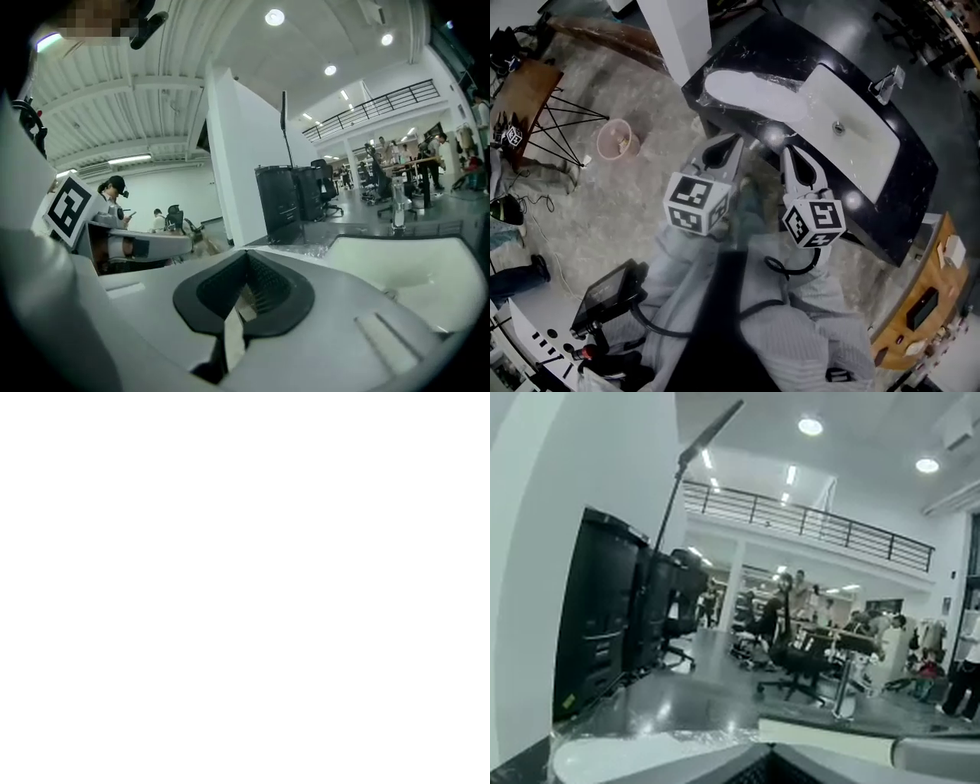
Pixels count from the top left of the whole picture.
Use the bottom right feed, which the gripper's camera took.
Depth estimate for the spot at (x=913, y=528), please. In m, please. 5.983 m.
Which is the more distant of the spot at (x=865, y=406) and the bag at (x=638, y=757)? The spot at (x=865, y=406).
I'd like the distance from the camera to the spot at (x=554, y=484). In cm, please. 59.7 cm.
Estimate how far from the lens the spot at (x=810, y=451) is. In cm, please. 594.4 cm.
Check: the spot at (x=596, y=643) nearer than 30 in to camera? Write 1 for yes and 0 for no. 0
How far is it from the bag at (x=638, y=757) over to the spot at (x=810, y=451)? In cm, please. 699.1 cm.
